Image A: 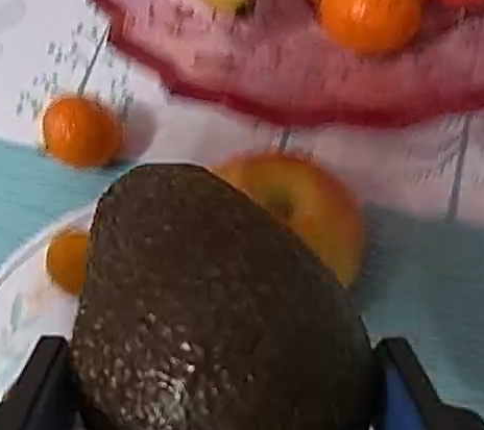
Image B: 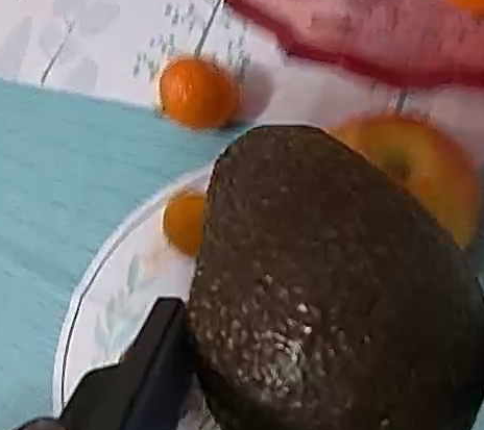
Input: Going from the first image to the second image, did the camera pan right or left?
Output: left
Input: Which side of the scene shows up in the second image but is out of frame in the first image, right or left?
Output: left
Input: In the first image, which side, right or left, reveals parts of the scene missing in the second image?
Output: right
